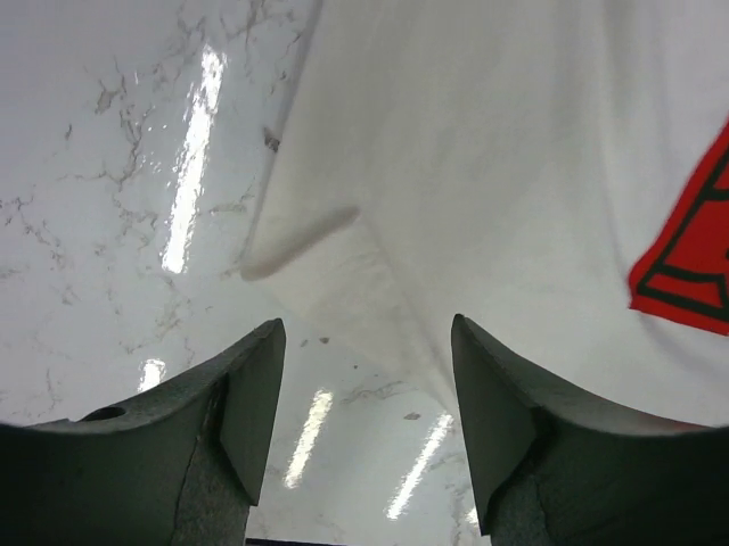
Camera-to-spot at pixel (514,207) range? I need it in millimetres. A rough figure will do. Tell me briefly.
Its depth is about 236 millimeters.
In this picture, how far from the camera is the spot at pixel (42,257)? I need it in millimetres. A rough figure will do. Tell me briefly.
Looks like 210 millimeters.
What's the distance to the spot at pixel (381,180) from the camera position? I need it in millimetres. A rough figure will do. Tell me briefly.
Approximately 218 millimeters.
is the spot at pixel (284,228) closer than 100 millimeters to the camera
no
